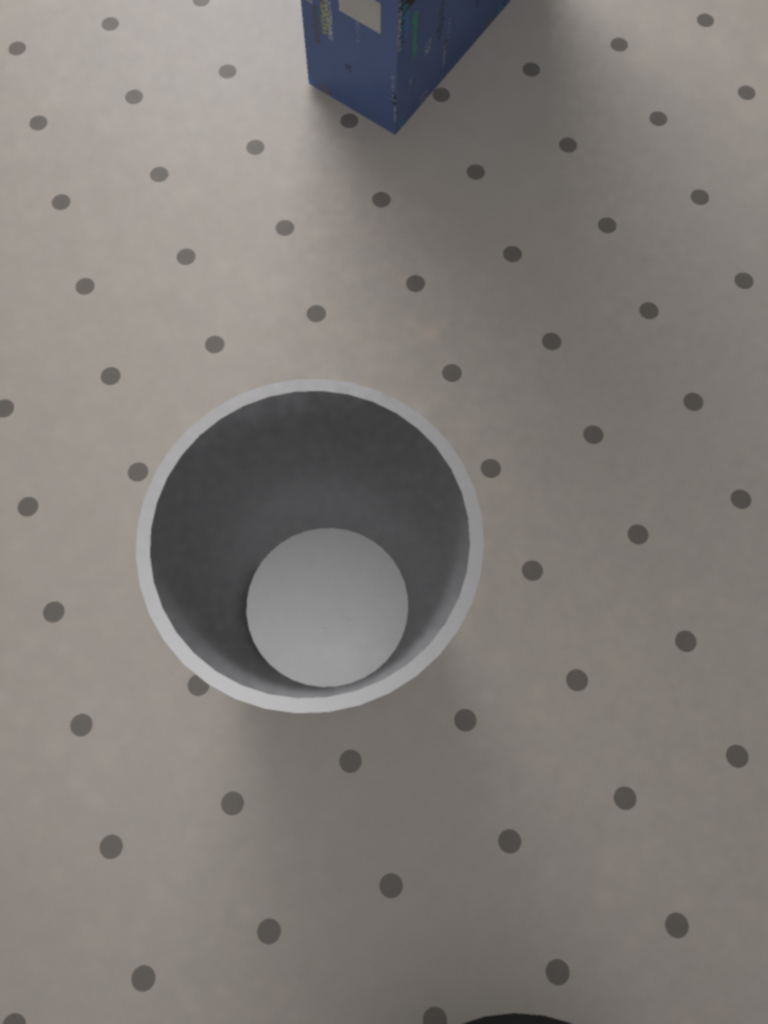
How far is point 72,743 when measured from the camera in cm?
26.3

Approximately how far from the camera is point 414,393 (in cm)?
29.7

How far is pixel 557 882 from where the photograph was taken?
253mm

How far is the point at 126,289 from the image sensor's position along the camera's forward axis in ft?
1.01

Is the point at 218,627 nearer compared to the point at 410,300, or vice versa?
the point at 218,627

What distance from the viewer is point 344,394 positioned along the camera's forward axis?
214mm

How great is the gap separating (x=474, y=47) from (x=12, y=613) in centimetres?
25.1

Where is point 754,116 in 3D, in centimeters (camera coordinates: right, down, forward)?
(13.0, -13.9, 33.0)

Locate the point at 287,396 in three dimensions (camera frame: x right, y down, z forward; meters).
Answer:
(-0.022, -0.027, 0.215)

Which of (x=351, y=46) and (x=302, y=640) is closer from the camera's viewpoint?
(x=302, y=640)

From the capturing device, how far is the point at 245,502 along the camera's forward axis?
24.6 centimetres

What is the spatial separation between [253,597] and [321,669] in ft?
0.10

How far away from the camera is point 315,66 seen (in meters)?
0.32

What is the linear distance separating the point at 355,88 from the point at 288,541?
6.25 inches

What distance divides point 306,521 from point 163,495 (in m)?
0.07

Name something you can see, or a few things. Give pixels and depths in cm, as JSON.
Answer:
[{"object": "cup", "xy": [309, 546], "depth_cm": 27.7}]

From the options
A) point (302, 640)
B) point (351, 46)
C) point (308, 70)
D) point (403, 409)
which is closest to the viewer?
point (403, 409)

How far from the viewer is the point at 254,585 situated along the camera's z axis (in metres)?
0.27
